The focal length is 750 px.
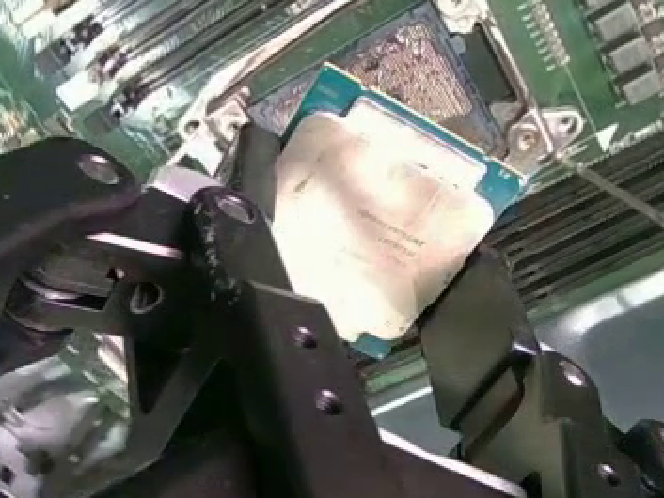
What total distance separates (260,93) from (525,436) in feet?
0.44

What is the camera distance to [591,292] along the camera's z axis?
9.85 inches

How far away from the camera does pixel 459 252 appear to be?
0.15m

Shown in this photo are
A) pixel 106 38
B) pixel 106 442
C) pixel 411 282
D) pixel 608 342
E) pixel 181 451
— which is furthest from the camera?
pixel 106 442

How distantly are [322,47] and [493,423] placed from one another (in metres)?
0.12

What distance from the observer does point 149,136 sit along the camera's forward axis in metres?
0.22

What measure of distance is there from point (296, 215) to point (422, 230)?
0.082ft

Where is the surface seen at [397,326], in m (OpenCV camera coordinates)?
(0.014, 0.017, 0.161)

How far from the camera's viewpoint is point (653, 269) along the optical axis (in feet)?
0.81

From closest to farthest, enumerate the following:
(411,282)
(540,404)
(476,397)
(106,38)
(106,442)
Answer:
(540,404)
(476,397)
(411,282)
(106,38)
(106,442)

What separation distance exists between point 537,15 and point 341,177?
3.77 inches

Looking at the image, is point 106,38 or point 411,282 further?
point 106,38

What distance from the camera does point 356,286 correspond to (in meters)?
0.16

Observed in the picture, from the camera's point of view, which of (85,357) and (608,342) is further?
(85,357)

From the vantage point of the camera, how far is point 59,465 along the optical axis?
12.14 inches

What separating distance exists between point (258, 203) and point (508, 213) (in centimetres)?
12.6

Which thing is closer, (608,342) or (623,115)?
(623,115)

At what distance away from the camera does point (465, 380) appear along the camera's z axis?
138 millimetres

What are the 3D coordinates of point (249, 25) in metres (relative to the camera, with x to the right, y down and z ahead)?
(-0.023, -0.061, 0.204)

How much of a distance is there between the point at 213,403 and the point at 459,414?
0.191 feet

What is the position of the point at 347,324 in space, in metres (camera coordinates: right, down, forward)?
(0.003, 0.016, 0.161)

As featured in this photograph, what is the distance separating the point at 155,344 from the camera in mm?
111

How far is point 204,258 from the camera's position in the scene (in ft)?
0.34
